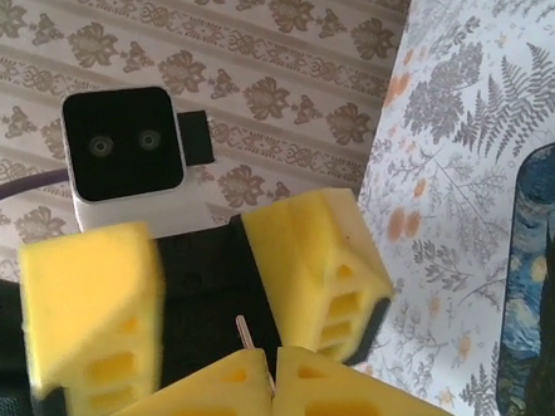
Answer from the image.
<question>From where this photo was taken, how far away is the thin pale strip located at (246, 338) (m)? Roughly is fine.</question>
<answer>0.17 meters</answer>
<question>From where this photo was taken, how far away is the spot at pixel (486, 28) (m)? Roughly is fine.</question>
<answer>0.47 meters</answer>
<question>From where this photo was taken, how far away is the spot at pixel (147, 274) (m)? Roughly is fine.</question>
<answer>0.10 meters</answer>
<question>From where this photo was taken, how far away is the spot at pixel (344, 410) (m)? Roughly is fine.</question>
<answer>0.07 meters</answer>
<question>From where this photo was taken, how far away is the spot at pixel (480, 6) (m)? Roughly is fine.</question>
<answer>0.49 meters</answer>
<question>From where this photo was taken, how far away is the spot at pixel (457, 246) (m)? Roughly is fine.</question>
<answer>0.42 meters</answer>
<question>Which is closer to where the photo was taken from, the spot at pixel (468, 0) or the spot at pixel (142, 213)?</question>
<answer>the spot at pixel (142, 213)</answer>
